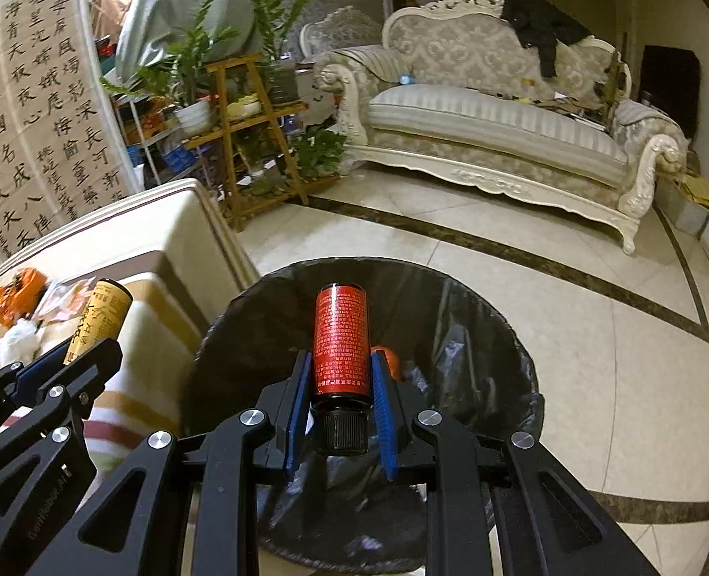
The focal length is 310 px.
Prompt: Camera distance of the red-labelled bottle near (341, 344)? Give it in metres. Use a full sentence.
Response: The camera is separated from the red-labelled bottle near (341, 344) by 0.113 metres.

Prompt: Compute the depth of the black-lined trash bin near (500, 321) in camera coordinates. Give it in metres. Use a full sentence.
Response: The estimated depth of the black-lined trash bin near (500, 321) from the camera is 0.234 metres.

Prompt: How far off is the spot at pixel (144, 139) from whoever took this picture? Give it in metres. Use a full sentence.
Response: The distance from the camera to the spot at pixel (144, 139) is 0.989 metres.

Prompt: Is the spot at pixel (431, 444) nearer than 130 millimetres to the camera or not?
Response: yes

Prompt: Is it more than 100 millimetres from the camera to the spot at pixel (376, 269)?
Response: yes

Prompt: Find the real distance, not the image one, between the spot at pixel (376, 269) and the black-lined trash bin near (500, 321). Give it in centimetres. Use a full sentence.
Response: Measured in 3D, the distance from the spot at pixel (376, 269) to the black-lined trash bin near (500, 321) is 12.9 centimetres.

